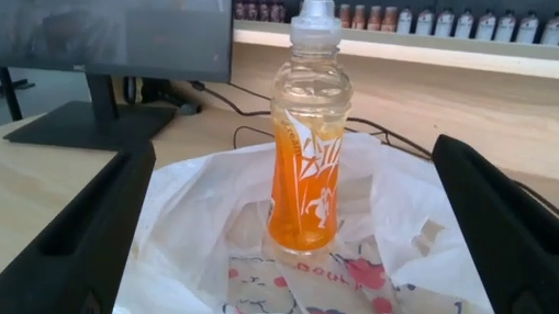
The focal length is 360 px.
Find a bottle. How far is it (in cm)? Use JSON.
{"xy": [311, 81], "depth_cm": 27.5}
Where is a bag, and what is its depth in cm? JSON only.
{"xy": [389, 289], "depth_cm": 31.1}
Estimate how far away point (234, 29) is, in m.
0.541
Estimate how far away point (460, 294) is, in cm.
25.9
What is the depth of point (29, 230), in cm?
38.4
